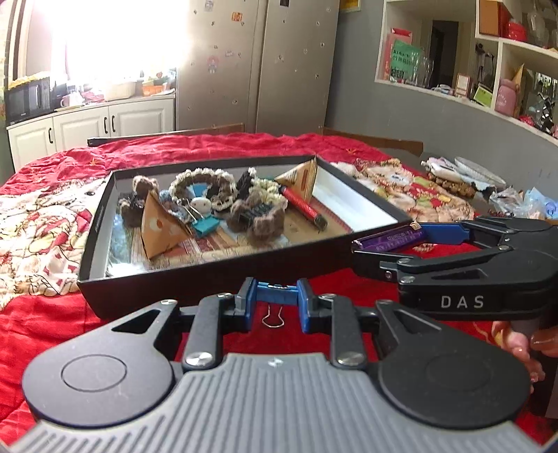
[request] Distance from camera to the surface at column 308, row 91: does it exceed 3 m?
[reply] No
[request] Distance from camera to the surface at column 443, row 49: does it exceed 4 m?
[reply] No
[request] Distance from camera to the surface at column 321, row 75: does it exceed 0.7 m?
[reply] Yes
